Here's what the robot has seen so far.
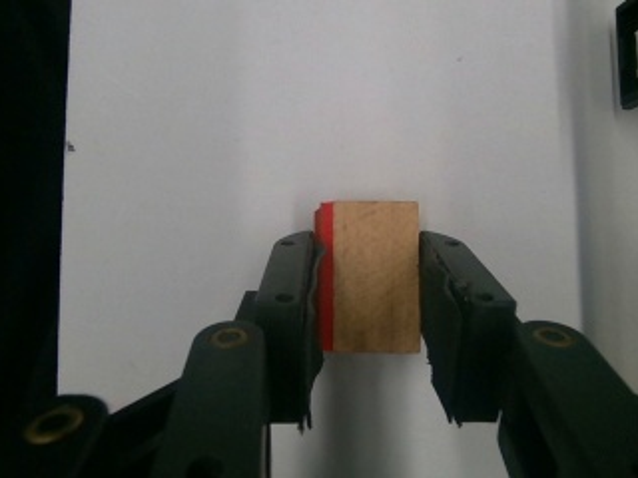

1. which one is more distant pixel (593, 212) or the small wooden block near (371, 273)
Pixel (593, 212).
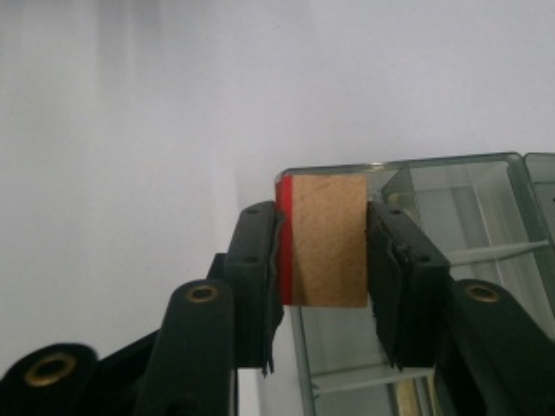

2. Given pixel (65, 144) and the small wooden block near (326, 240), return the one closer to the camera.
The small wooden block near (326, 240).
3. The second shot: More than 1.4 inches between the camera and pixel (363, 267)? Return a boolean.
True
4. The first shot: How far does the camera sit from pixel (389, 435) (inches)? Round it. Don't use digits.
Four inches.
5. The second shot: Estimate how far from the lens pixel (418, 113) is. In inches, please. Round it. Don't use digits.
Ten inches.
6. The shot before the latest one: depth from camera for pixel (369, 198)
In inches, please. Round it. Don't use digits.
Five inches.
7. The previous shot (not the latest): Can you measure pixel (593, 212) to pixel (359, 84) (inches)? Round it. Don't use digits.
Three inches.
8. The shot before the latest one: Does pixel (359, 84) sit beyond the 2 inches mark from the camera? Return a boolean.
True
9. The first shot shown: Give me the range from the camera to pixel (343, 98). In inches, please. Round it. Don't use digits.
Five inches.
